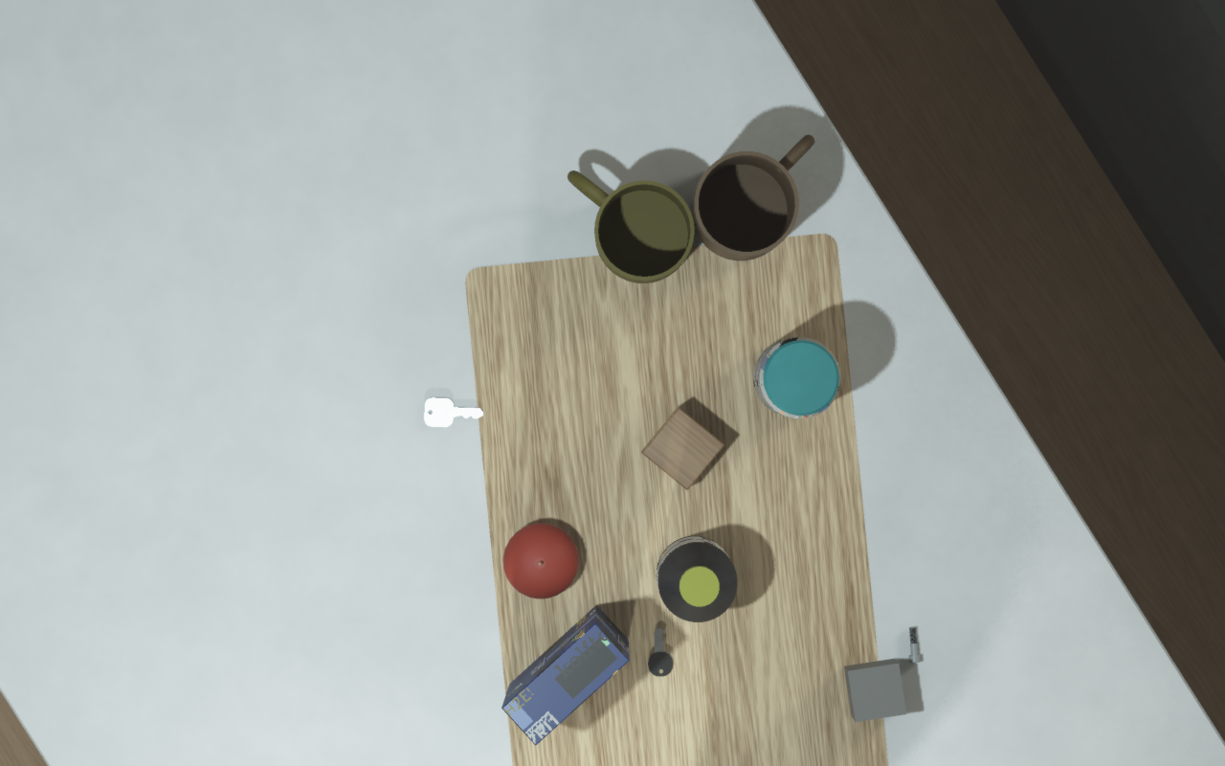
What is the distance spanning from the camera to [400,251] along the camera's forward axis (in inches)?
98.36

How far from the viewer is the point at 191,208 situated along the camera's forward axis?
2498 millimetres

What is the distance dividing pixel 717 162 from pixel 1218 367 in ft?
3.019

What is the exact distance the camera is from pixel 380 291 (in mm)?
2499

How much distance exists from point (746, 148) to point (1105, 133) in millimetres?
620

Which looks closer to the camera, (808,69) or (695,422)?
(695,422)

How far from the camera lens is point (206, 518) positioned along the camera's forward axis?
2.499m

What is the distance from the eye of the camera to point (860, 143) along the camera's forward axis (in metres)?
3.123

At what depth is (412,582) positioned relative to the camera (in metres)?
2.500

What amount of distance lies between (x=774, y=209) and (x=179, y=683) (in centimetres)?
60.8

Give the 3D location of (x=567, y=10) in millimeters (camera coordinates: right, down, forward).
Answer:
(-36, -298, 2498)

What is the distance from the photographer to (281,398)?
8.199 feet

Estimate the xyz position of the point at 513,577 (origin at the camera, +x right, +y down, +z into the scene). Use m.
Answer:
(-0.078, 0.153, 2.454)

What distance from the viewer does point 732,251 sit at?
7.826ft

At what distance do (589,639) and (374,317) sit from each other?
0.348 metres

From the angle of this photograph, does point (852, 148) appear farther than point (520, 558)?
Yes

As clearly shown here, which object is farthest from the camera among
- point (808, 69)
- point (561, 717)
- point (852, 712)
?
point (808, 69)
